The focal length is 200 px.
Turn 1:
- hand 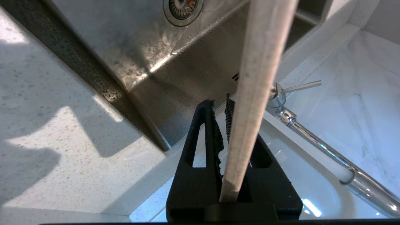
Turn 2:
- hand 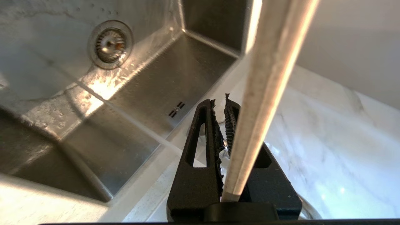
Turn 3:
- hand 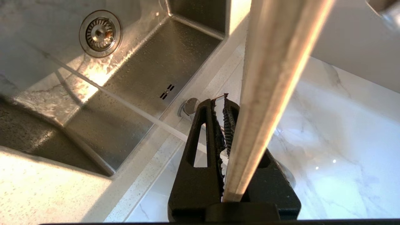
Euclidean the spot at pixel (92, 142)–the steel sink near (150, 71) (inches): 9.4
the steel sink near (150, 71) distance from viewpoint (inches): 22.6
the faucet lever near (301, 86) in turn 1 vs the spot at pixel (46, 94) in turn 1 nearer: spot at pixel (46, 94) in turn 1
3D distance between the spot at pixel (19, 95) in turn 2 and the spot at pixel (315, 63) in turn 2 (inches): 30.1
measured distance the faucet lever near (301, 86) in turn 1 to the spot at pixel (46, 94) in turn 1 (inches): 16.0
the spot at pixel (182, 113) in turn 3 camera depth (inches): 21.9
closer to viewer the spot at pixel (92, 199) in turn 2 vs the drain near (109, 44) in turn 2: spot at pixel (92, 199) in turn 2
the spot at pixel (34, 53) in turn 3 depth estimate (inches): 15.3
